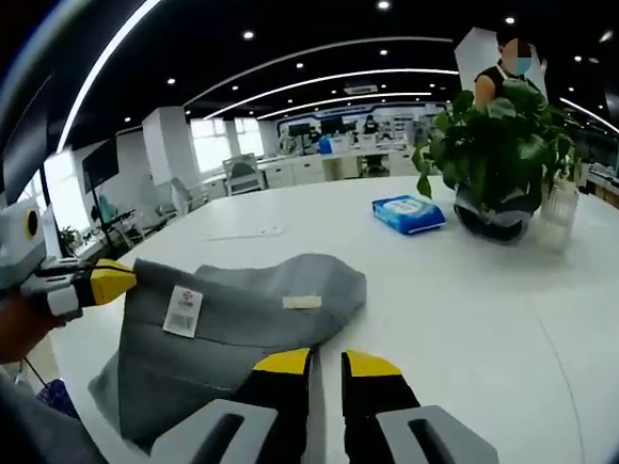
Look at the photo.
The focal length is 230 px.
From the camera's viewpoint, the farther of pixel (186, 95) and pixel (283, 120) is pixel (283, 120).
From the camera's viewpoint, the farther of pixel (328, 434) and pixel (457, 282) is pixel (457, 282).
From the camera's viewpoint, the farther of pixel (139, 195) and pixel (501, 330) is pixel (139, 195).
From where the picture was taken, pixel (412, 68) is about 3.57 meters away.
